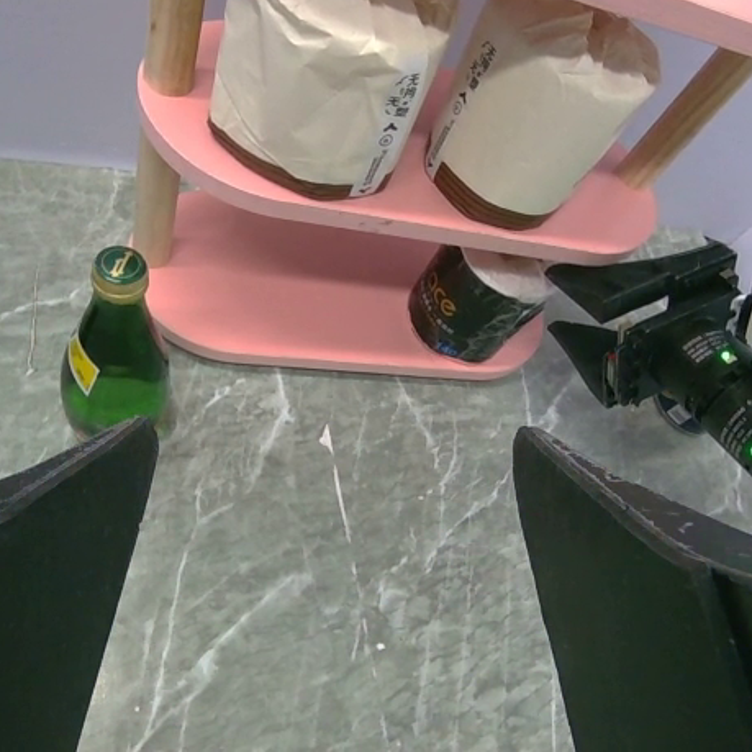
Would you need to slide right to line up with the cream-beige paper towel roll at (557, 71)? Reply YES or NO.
YES.
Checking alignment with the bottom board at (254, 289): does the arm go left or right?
Left.
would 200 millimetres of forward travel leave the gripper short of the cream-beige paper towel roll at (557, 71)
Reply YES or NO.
YES.
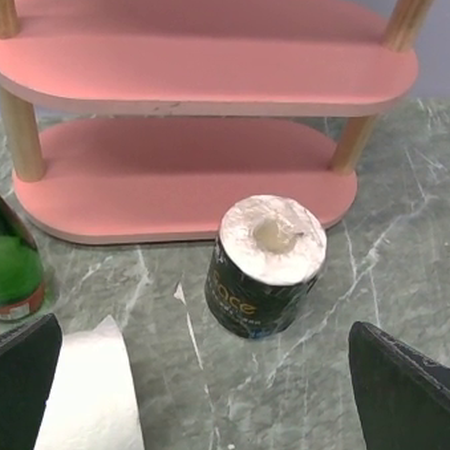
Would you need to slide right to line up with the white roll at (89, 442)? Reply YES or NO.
NO.
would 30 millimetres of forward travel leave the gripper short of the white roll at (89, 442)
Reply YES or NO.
YES.
